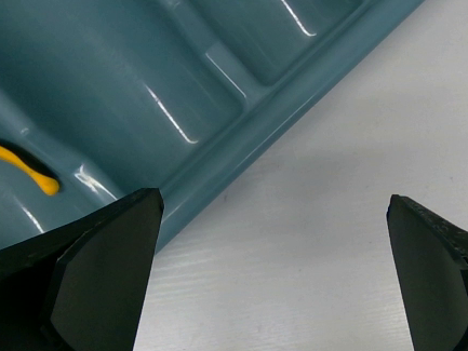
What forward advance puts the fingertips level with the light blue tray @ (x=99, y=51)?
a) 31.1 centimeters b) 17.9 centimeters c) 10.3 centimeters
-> b)
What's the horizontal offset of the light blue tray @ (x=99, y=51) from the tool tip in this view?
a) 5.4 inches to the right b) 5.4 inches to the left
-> b)
